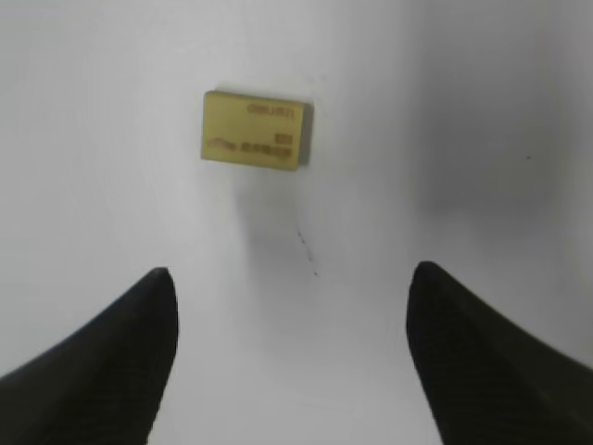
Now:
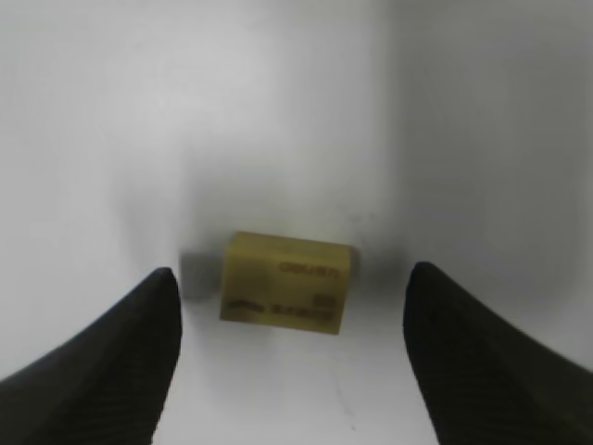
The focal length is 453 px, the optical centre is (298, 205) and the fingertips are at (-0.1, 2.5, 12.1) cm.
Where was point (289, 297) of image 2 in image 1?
[255, 134]
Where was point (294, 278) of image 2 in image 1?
[258, 118]
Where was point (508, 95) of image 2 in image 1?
out of view
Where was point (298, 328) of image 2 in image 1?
[263, 164]
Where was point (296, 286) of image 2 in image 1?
[261, 126]
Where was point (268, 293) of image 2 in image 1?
[238, 131]
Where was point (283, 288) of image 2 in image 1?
[250, 127]
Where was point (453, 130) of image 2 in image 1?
out of view
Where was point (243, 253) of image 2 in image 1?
[216, 99]
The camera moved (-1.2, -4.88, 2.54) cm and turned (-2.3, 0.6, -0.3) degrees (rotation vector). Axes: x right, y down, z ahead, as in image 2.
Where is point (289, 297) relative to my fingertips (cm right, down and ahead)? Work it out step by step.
Match in image 1: (255, 134)
Lens distortion: small
With the camera's turn undone = (255, 134) rotated by (2.3, -0.6, 0.3) degrees = (250, 115)
Parallax in y = 115 - 297 = -182 px
Pixels from centre = 115 - 205 = -90 px
Depth = (focal length × move down - pixels from centre × move ahead) / parallax = (453 × (-4.88) - (-90) × 2.54) / (-182) = (-2210.64 - (-228.6)) / (-182) = -1982.04 / (-182) = 10.9 cm
Right of the camera = (x - centre x) × depth / focal length = (289 - 298) × 10.9 / 453 = -0.2 cm
Down from the camera = (y - centre y) × depth / focal length = (297 - 205) × 10.9 / 453 = 2.2 cm
From the fingertips = (right, down, depth) - fingertips = (-0.2, 2.2, 10.9) - (-0.1, 2.5, 12.1) = (-0.1, -0.3, -1.2) cm
Between the fingers? yes
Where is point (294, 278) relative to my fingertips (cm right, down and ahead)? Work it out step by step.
Match in image 1: (258, 118)
Lens distortion: small
With the camera's turn undone = (258, 118) rotated by (2.3, -0.6, 0.3) degrees = (253, 99)
Parallax in y = 99 - 278 = -179 px
Pixels from centre = 99 - 205 = -106 px
Depth = (focal length × move down - pixels from centre × move ahead) / parallax = (453 × (-4.88) - (-106) × 2.54) / (-179) = (-2210.64 - (-269.24)) / (-179) = -1941.4 / (-179) = 10.8 cm
Right of the camera = (x - centre x) × depth / focal length = (294 - 298) × 10.8 / 453 = -0.1 cm
Down from the camera = (y - centre y) × depth / focal length = (278 - 205) × 10.8 / 453 = 1.7 cm
From the fingertips = (right, down, depth) - fingertips = (-0.1, 1.7, 10.8) - (-0.1, 2.5, 12.1) = (0.0, -0.8, -1.3) cm
Between the fingers? maybe
